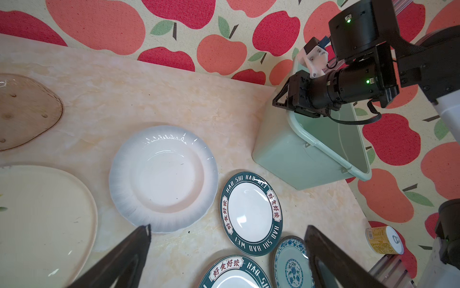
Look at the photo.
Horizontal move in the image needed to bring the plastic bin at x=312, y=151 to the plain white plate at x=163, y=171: left.
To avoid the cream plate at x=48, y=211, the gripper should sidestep right.
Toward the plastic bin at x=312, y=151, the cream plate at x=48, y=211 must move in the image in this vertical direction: up.
